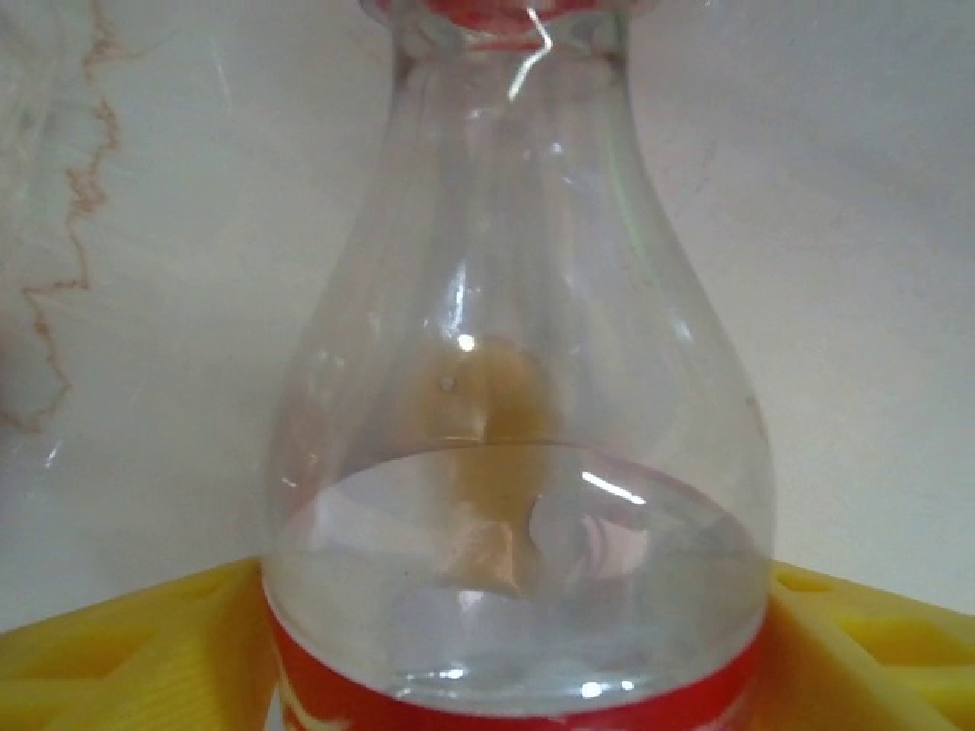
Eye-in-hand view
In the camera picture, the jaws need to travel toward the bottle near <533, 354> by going up.
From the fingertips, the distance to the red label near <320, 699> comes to 3.6 centimetres.
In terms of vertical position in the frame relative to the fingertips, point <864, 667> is further down.
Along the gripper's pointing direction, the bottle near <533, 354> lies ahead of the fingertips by 2.5 centimetres.
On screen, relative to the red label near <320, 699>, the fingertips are higher.
